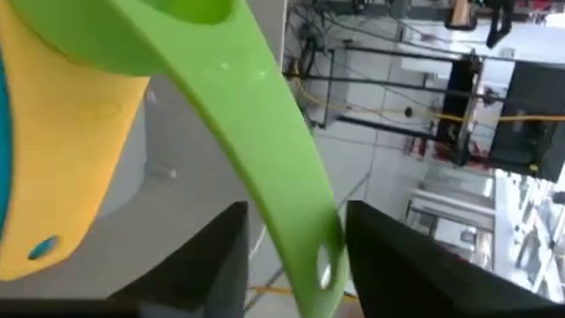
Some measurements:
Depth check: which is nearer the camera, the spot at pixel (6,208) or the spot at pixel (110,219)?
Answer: the spot at pixel (6,208)
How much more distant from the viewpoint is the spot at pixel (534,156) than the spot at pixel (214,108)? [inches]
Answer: I'd say 93.8 inches.
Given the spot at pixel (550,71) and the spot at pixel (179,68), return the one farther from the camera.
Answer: The farther one is the spot at pixel (550,71).
